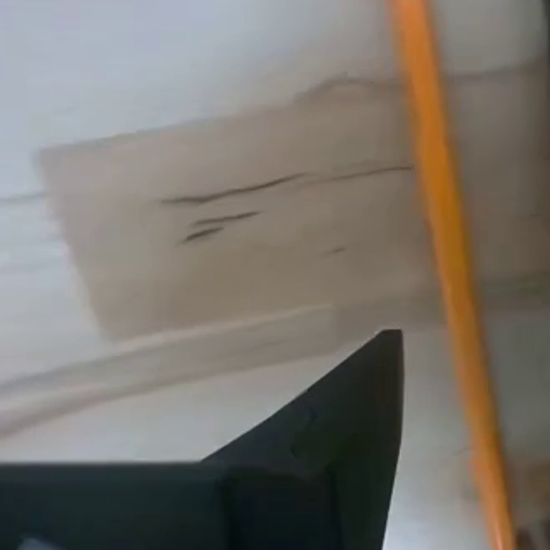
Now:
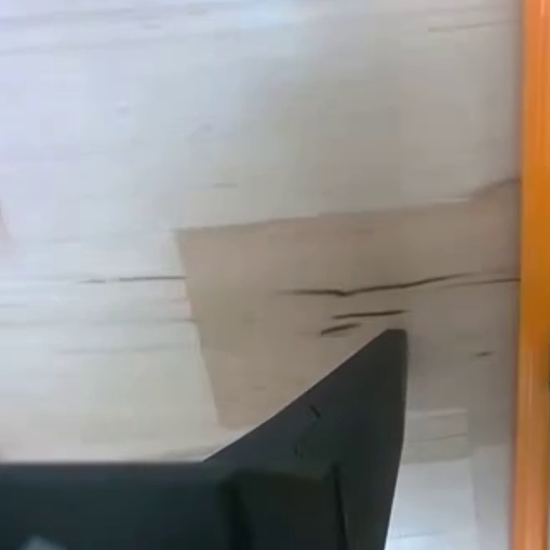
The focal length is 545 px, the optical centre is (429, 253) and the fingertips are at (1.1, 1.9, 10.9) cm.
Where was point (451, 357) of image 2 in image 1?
[308, 255]
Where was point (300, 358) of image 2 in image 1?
[169, 264]
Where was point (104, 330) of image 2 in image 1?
out of view
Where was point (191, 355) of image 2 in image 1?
[65, 271]
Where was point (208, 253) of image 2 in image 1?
[67, 170]
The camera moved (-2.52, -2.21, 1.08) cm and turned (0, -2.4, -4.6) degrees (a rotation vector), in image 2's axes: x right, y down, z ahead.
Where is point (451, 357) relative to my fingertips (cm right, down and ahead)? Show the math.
In image 1: (308, 255)
Lens distortion: small
Corrected for the turn = (308, 255) rotated by (0, 2.4, 4.6) degrees = (332, 246)
Shift in x = 332 - 451 = -119 px
Pixels from centre = 332 - 429 = -97 px
Depth = (focal length * move right - pixels from centre * move ahead) / shift = (545 * (-2.52) - (-97) * 1.08) / (-119) = (-1373.4 - (-104.76)) / (-119) = -1268.64 / (-119) = 10.7 cm
Right of the camera = (x - centre x) * depth / focal length = (451 - 429) * 10.7 / 545 = 0.4 cm
Down from the camera = (y - centre y) * depth / focal length = (357 - 253) * 10.7 / 545 = 2.0 cm
From the fingertips = (right, down, depth) - fingertips = (0.4, 2.0, 10.7) - (1.1, 1.9, 10.9) = (-0.7, 0.1, -0.2) cm
Between the fingers? yes
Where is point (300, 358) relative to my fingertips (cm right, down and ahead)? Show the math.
In image 1: (169, 264)
Lens distortion: small
Corrected for the turn = (169, 264) rotated by (0, 2.4, 4.6) degrees = (196, 244)
Shift in y = 244 - 358 = -114 px
Pixels from centre = 244 - 253 = -9 px
Depth = (focal length * move down - pixels from centre * move ahead) / shift = (545 * (-2.21) - (-9) * 1.08) / (-114) = (-1204.45 - (-9.72)) / (-114) = -1194.73 / (-114) = 10.5 cm
Right of the camera = (x - centre x) * depth / focal length = (300 - 429) * 10.5 / 545 = -2.5 cm
Down from the camera = (y - centre y) * depth / focal length = (358 - 253) * 10.5 / 545 = 2.0 cm
From the fingertips = (right, down, depth) - fingertips = (-2.5, 2.0, 10.5) - (1.1, 1.9, 10.9) = (-3.6, 0.1, -0.4) cm
Between the fingers? maybe
